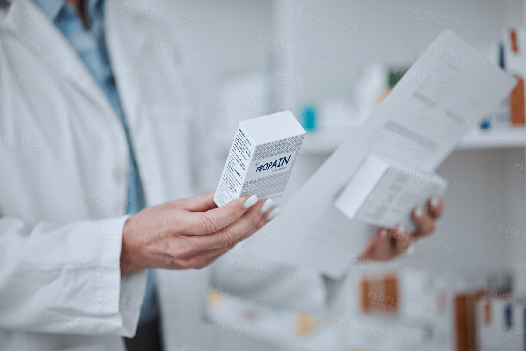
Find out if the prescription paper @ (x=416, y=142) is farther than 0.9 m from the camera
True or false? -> false
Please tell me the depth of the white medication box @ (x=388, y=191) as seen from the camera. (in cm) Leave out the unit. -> 45.9
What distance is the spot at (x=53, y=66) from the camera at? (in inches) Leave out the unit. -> 20.5
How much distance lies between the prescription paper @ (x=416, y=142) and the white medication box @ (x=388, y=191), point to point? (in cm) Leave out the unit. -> 5.6
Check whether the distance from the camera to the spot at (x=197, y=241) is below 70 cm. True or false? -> true
